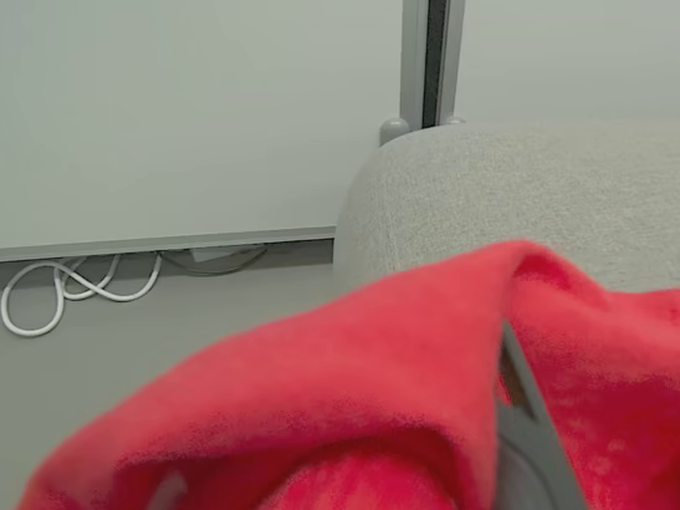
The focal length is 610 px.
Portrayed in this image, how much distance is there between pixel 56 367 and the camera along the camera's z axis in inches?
31.69

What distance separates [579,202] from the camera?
384 millimetres

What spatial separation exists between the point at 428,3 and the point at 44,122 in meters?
0.470

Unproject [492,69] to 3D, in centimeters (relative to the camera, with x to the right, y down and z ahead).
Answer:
(19.6, -24.2, 78.1)

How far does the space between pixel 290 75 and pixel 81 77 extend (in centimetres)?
22.9

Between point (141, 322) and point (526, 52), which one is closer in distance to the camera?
point (526, 52)

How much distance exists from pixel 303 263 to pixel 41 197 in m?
0.348

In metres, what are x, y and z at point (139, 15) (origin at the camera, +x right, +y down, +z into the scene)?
(-0.212, -0.258, 0.724)

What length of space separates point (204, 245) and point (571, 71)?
1.827 feet

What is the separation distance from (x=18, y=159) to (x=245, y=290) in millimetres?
313

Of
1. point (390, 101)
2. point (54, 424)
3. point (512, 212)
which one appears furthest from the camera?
point (390, 101)

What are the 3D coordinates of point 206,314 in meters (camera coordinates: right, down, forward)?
(-0.179, 0.082, 0.879)

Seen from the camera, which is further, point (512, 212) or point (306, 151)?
point (306, 151)

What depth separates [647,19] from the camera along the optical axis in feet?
2.449

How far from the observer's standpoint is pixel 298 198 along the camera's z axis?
0.871 metres

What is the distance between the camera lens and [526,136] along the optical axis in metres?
0.489

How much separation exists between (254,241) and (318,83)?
9.81 inches

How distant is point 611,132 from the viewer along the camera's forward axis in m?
0.488

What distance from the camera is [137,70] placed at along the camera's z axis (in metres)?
0.758

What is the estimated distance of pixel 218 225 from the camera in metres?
0.887

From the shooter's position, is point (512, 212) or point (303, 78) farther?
point (303, 78)

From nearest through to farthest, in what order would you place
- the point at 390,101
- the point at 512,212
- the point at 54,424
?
the point at 512,212 < the point at 54,424 < the point at 390,101

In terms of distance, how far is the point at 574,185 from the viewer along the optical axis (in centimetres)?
40.5
